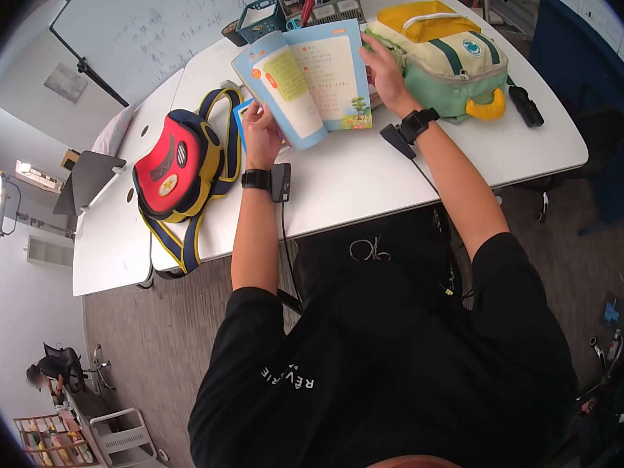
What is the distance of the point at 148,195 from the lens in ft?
1.618

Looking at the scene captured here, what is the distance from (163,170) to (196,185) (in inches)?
7.05

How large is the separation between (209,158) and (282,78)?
0.262 metres

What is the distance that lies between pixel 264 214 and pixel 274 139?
14.5cm

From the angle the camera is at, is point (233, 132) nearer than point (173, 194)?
No

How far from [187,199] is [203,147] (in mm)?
120

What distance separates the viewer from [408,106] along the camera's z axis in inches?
12.08

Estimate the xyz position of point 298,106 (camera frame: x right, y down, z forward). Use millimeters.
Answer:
(-25, -209, 353)

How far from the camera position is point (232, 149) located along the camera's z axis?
548 mm

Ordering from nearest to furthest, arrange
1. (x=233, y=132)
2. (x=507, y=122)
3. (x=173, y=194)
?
(x=507, y=122) < (x=173, y=194) < (x=233, y=132)

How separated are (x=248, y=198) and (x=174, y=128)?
31.8 centimetres

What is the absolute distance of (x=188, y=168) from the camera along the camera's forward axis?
46.0 cm

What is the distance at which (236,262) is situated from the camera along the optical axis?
0.403 metres

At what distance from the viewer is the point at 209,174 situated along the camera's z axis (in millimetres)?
495

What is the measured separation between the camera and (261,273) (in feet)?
1.283

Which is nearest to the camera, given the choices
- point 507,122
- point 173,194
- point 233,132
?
point 507,122

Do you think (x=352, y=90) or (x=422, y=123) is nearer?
(x=422, y=123)

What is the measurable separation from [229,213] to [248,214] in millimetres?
114

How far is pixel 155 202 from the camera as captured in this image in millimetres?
476

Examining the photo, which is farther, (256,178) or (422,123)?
(256,178)

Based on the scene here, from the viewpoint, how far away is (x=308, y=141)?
406 millimetres

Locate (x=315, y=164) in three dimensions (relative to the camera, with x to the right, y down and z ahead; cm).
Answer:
(0.7, -13.3, 45.0)

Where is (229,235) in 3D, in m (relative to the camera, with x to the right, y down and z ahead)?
(-0.176, 0.004, 0.489)
